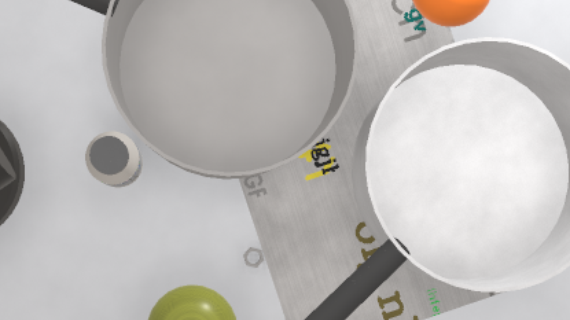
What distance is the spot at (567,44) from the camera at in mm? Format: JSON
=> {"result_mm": 1078}
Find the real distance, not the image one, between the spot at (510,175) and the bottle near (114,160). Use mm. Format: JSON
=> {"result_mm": 351}
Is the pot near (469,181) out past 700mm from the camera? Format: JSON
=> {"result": true}
